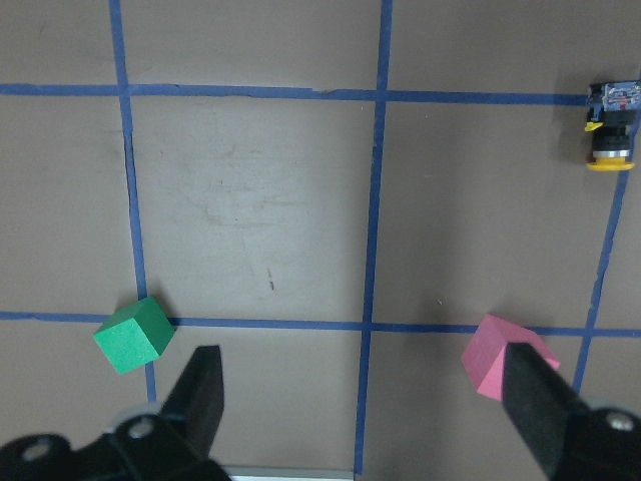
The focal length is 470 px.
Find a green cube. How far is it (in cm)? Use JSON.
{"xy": [134, 336], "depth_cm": 45.0}
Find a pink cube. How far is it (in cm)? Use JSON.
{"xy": [484, 356], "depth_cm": 46.8}
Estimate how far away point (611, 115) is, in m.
0.410
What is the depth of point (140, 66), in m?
0.426
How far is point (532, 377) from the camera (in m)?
0.123
